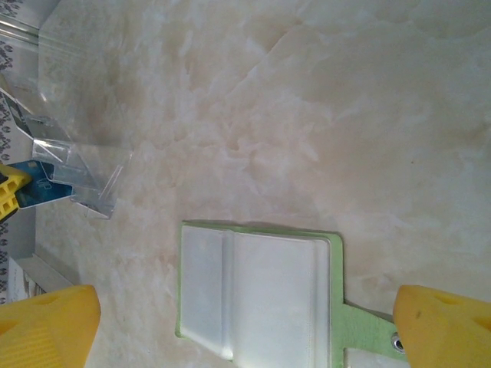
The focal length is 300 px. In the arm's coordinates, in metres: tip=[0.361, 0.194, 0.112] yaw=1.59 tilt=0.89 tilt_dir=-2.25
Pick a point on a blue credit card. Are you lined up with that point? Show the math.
Blue credit card: at (41, 191)
Going straight down, the gripper lands at: (370, 260)
Error right in the image ≈ -0.318 m
Error up in the image ≈ 0.048 m
Image right, in the arm's axes = (cos(yaw), sin(yaw)) = (cos(1.59), sin(1.59)) = (-0.019, 1.000)
Image up, in the arm's axes = (-sin(yaw), cos(yaw)) = (-1.000, -0.019)
Move = error right × image right + error up × image up = -0.318 × (-0.019, 1.000) + 0.048 × (-1.000, -0.019) = (-0.042, -0.319) m
New position = tip + move = (0.361, 0.194) + (-0.042, -0.319) = (0.319, -0.125) m
Length of the move = √((-0.042)² + (-0.319)²) = 0.322 m
Lined up (within 0.02 m)? 0.322 ≥ 0.02, so no
